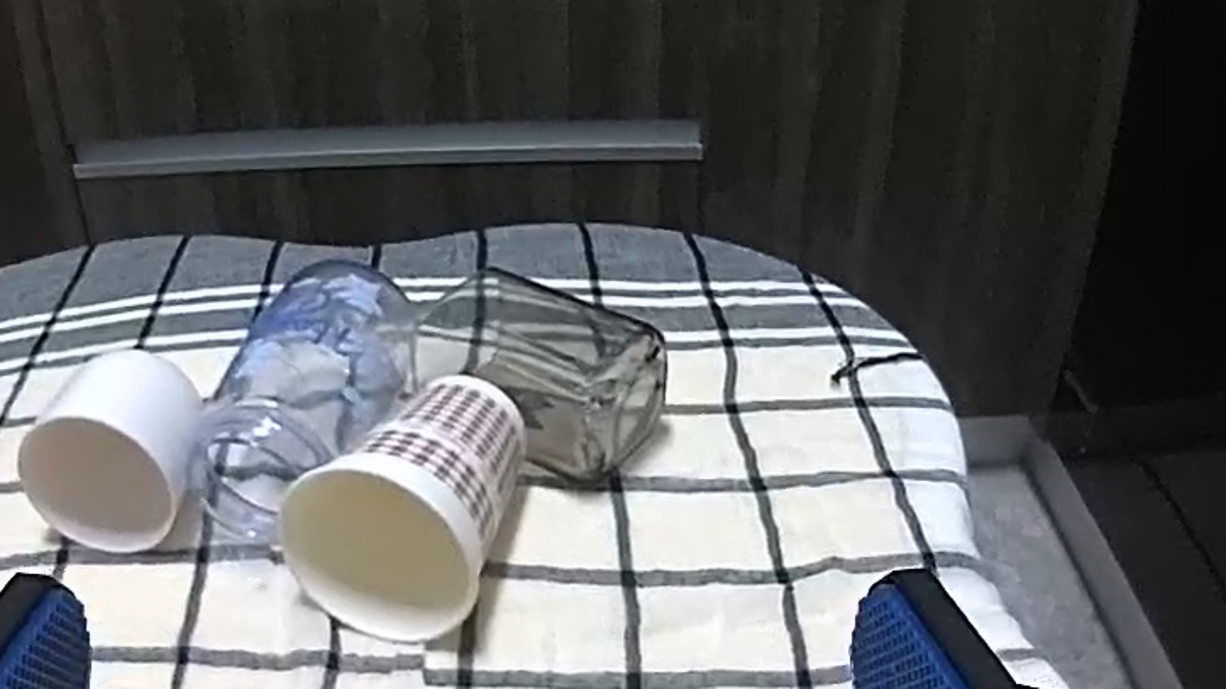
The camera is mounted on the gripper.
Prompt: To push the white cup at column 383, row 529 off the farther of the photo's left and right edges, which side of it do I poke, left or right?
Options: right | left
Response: left

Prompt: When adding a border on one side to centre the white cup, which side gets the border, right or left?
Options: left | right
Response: left

